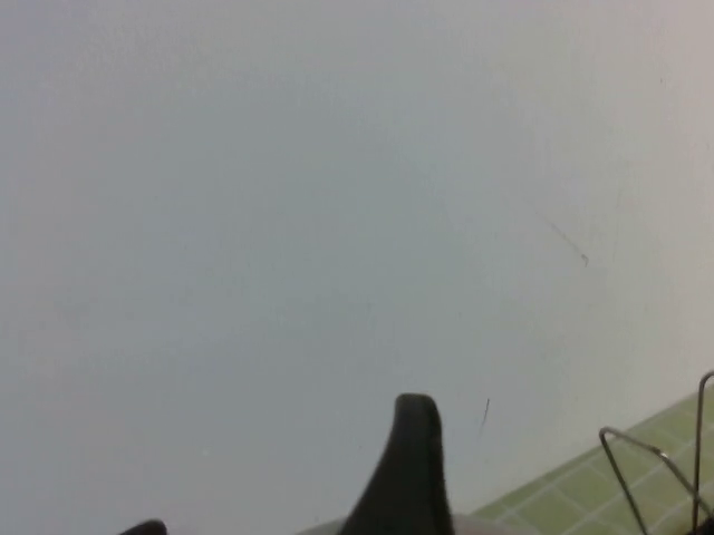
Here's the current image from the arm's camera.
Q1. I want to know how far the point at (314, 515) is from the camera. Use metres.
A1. About 0.453 metres

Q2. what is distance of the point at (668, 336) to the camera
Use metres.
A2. About 0.629 metres

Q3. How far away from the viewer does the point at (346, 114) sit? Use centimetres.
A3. About 39.1 centimetres

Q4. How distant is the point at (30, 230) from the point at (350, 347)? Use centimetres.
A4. About 20.3 centimetres

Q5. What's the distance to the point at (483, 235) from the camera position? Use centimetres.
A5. About 48.1 centimetres

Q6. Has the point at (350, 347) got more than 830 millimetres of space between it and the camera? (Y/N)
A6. N

